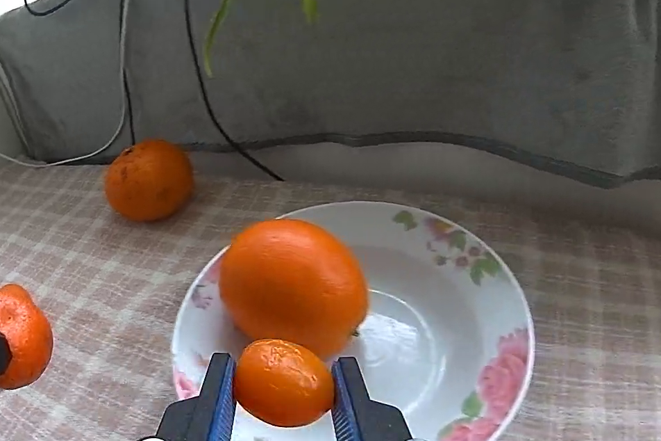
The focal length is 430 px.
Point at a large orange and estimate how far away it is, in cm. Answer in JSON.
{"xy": [289, 280], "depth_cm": 18.9}
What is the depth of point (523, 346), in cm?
17.3
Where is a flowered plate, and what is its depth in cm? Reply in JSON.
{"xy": [443, 346], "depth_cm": 20.9}
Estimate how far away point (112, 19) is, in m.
0.321
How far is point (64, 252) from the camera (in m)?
0.336
